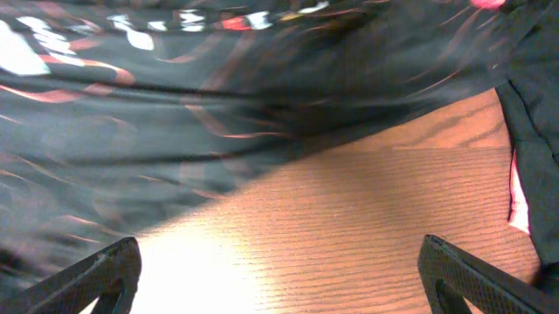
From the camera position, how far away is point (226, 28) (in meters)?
0.26

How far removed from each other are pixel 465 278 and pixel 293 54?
0.23m

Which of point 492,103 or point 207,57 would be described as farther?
point 492,103

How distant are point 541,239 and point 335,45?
256mm

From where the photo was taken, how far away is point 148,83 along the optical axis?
0.24 m

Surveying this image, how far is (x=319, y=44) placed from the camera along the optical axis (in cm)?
26.3

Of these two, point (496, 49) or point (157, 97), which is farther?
point (496, 49)

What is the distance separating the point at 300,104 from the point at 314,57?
47 mm

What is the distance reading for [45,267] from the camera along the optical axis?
0.22 metres

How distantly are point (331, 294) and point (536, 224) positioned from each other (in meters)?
0.20

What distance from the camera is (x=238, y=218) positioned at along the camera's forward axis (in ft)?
0.78

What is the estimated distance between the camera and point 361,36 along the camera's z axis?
0.27 meters

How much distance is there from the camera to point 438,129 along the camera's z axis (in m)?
0.27

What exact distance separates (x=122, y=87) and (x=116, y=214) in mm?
107

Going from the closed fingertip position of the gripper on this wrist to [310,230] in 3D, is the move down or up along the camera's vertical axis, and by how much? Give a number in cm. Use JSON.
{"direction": "down", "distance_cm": 2.9}

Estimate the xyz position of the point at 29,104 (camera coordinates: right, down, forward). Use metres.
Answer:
(-0.205, -0.043, 0.233)

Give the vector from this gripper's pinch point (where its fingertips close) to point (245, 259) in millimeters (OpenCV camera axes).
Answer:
(-26, 51, 140)

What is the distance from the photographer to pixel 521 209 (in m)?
0.26

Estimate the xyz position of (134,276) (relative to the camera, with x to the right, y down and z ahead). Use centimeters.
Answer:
(-4.7, 4.0, 9.3)

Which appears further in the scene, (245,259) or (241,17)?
(241,17)

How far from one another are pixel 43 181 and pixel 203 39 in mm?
177

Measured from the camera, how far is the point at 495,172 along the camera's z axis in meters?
0.27

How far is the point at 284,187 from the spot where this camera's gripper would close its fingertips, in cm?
15.1

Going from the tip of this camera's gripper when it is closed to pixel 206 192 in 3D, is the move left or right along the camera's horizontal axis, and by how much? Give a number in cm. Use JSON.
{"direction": "left", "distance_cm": 5.9}

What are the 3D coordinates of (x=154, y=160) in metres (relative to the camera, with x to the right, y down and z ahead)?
(-0.103, 0.004, 0.237)
